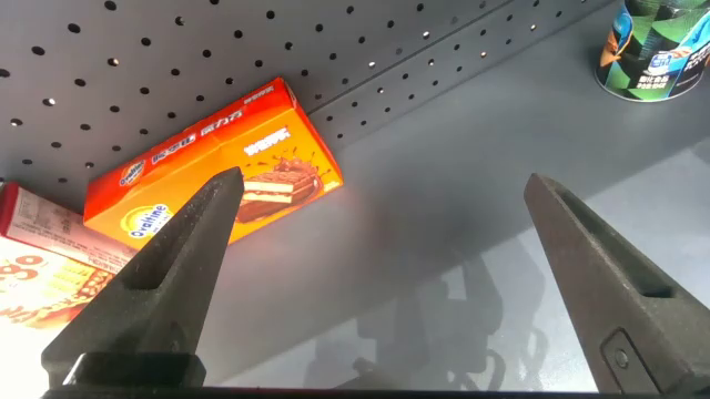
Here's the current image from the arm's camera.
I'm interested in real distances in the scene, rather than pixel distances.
Quick check: how far is pixel x=137, y=288 from pixel x=362, y=151? Tell me briefly.
=> Around 27.8 centimetres, point to point.
From the camera's point of view, is pixel x=376, y=22 or pixel x=467, y=340 farther away? Answer in a sentence.
=> It's pixel x=376, y=22.
nearer the camera? pixel x=294, y=358 or pixel x=137, y=288
Answer in a sentence.
=> Pixel x=137, y=288 is closer to the camera.
Please give distance of pixel x=599, y=146 from pixel x=103, y=200. Tell me briefly.
=> Roughly 36.4 centimetres in a straight line.
What's the z-distance of pixel x=362, y=151 from the camera? Answer in a sentence.
=> It's roughly 34.2 centimetres from the lens.
Any idea how far pixel x=467, y=340 is from pixel x=376, y=22? Tell me briefly.
=> Best guess: 23.2 centimetres.
At what distance from the camera does pixel x=599, y=146 appear? Tell me briefly.
=> About 27.3 centimetres.
